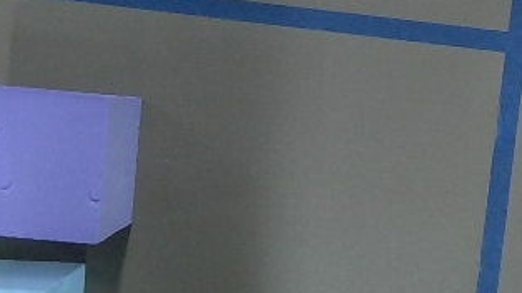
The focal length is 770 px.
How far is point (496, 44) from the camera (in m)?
0.369
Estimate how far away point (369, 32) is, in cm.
36.9
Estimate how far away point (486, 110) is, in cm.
36.9
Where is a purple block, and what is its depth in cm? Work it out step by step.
Position in the image: (45, 157)
Edge pixels: (38, 239), (51, 90)
Size in the image = sqrt((51 - 38)**2 + (239 - 90)**2) = 150 px
True size ~ 6.0 cm
Depth = focal length * true size / size in the image = 770 * 6.0 / 150 = 30.8 cm
